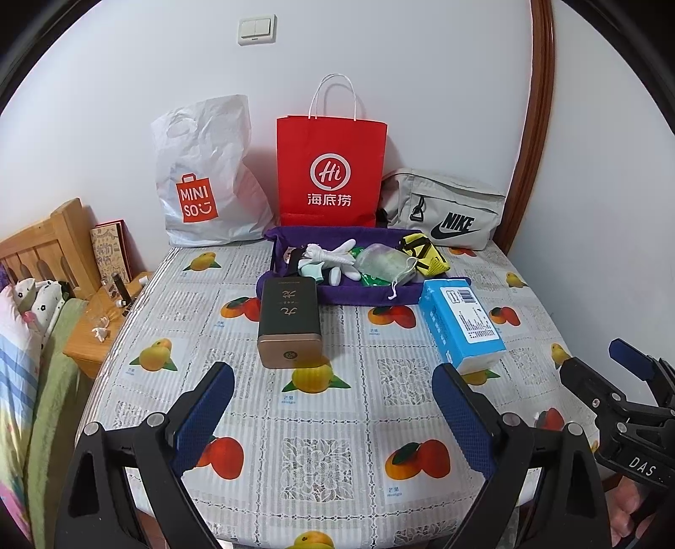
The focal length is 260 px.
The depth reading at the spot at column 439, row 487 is 219 mm.
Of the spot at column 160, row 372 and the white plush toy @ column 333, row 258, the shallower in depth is the spot at column 160, row 372.
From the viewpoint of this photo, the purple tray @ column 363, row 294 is 420 mm away.
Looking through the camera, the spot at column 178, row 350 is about 335 mm away.
